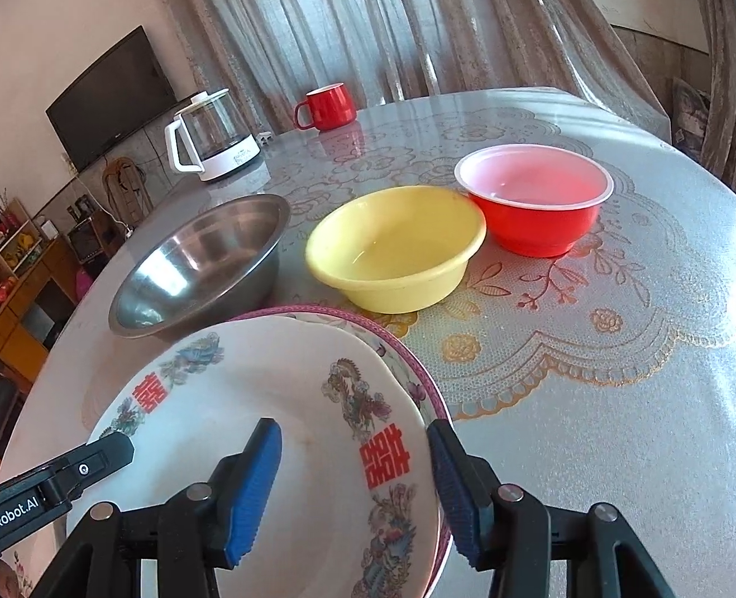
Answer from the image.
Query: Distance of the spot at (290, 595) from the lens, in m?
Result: 0.099
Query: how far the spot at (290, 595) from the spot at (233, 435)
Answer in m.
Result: 0.090
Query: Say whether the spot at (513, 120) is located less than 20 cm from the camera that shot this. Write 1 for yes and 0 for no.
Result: 0
